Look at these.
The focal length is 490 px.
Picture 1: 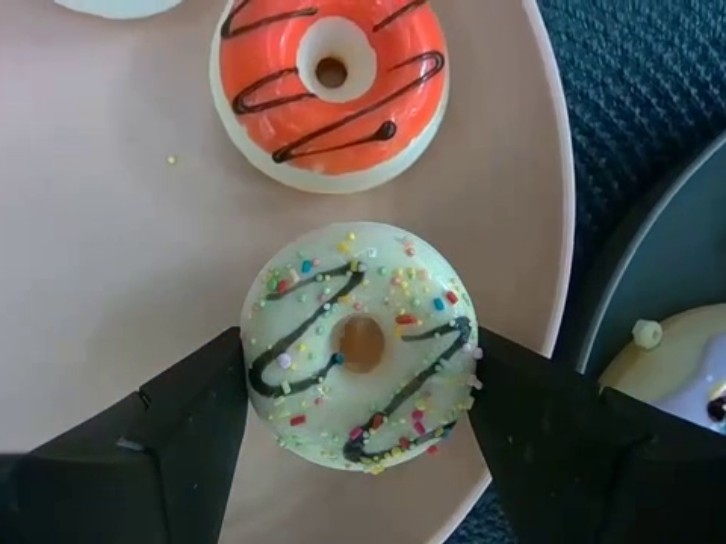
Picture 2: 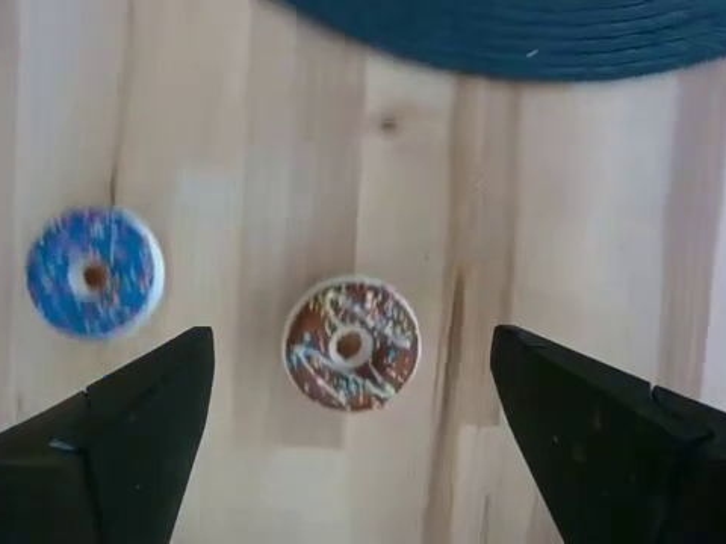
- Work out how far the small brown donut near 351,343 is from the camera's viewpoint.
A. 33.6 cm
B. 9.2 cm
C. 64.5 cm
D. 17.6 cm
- D
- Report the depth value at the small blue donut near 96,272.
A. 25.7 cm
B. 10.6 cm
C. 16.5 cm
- C
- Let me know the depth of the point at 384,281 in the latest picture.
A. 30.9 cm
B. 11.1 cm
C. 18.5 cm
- C
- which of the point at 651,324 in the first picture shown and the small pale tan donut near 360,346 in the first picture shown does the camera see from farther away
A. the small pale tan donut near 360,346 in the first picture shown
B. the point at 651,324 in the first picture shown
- B
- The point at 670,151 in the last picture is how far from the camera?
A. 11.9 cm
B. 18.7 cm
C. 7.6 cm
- B
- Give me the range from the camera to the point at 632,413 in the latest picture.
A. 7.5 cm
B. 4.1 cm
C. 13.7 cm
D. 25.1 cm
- A
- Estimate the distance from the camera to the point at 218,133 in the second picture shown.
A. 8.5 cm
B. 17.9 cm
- B
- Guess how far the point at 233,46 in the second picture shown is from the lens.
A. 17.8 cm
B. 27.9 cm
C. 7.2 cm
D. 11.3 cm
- A
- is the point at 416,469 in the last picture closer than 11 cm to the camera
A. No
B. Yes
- A
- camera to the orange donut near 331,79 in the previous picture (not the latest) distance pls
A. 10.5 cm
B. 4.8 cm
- A
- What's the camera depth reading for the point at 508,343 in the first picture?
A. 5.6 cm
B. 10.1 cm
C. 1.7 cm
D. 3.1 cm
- B
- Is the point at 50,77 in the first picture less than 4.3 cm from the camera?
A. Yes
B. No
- B
